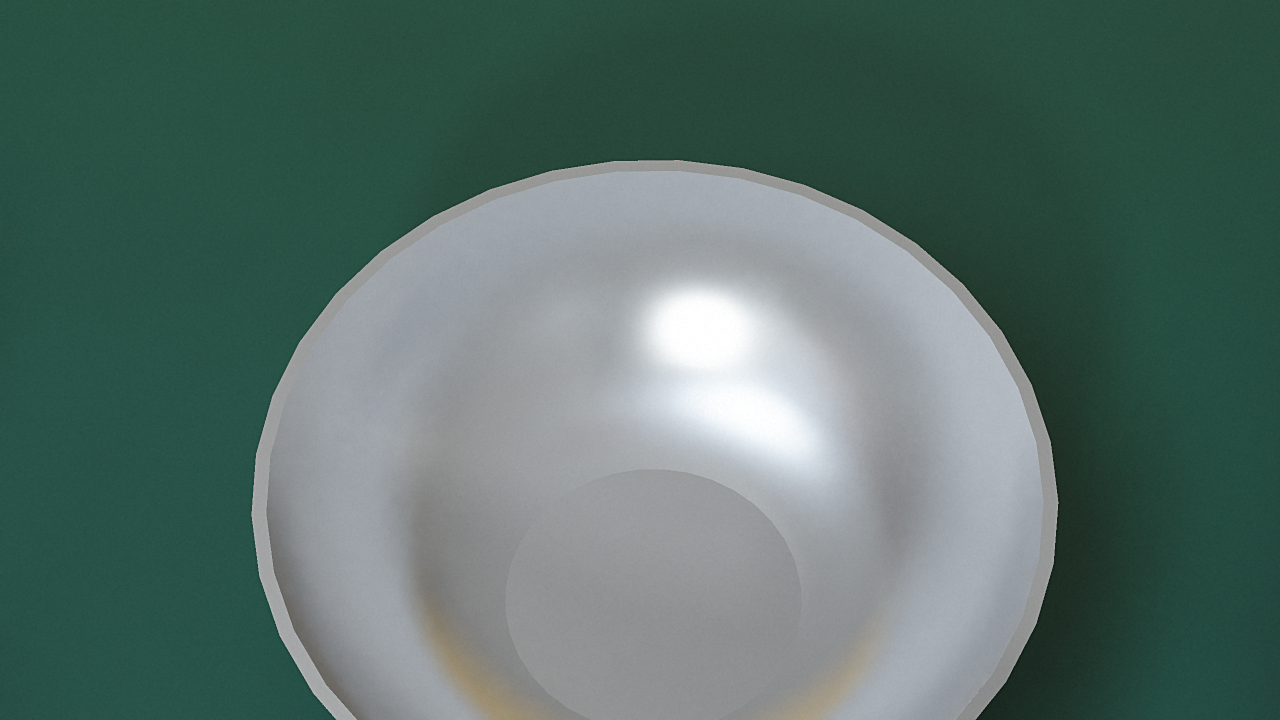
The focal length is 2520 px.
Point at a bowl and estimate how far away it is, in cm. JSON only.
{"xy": [654, 465], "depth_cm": 57.9}
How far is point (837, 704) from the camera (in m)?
0.54
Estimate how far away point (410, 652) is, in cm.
54.3
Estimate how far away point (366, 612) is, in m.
0.54
